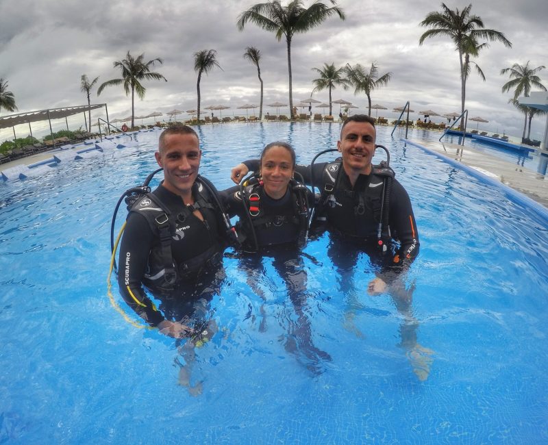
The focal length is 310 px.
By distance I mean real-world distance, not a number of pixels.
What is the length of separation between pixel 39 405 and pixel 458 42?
3415 cm

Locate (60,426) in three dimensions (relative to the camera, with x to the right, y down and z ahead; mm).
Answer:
(-1757, 1678, 2527)

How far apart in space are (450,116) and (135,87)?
36.4m

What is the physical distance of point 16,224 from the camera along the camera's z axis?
6.92m

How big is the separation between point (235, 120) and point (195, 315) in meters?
38.3

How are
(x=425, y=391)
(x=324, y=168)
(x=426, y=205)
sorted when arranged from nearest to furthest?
(x=425, y=391)
(x=324, y=168)
(x=426, y=205)

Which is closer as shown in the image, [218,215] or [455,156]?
[218,215]

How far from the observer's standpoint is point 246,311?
378 centimetres

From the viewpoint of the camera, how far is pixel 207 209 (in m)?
2.69

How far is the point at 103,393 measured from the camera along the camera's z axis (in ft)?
9.30

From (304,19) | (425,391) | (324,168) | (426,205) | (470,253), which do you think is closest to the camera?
(425,391)

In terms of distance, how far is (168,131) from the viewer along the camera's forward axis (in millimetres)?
2383

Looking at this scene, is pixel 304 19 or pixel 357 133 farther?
pixel 304 19

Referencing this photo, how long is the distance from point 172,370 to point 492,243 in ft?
18.3

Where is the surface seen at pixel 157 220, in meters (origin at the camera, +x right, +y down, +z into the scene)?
(-0.84, -0.01, 2.21)

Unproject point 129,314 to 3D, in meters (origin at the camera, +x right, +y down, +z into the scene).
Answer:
(-1.75, 1.11, 3.70)

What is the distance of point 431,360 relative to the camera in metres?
2.97

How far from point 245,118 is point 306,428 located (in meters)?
39.7

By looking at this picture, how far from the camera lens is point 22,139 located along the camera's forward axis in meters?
22.6

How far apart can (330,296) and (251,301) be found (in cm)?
102

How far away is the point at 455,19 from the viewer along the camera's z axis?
84.8 ft

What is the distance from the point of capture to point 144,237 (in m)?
2.18

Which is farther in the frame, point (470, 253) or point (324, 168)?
point (470, 253)
